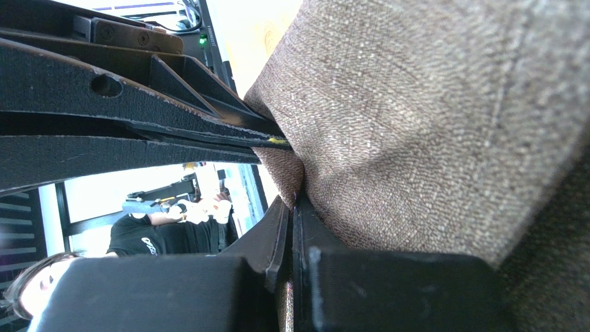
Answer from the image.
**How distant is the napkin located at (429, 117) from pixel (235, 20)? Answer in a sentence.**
The distance is about 0.247 m.

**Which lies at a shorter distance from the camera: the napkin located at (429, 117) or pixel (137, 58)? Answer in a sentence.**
The napkin located at (429, 117) sits closer.

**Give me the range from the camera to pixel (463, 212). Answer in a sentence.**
The depth is 0.064 m.

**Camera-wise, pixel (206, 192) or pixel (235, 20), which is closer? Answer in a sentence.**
Pixel (235, 20) is nearer the lens.

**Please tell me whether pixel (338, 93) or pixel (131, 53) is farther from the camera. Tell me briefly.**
Pixel (131, 53).

